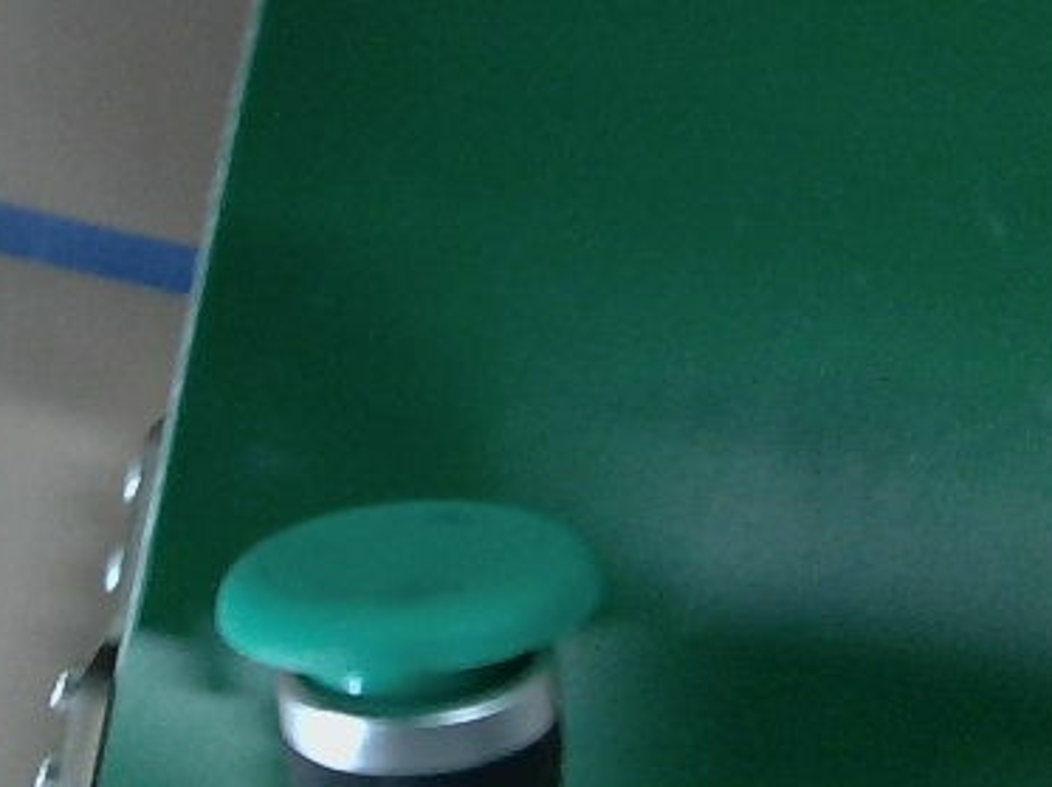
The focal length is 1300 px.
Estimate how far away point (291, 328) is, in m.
0.194
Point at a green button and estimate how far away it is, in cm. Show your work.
Pixel: (390, 599)
Endpoints: (218, 602), (596, 602)
Size in the image = 596 − 218 = 378 px
True size ≈ 4.5 cm
Distance = focal length × true size ÷ size in the image = 1300 × 4.5 ÷ 378 = 15.5 cm
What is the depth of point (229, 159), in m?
0.190
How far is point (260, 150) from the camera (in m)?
0.190
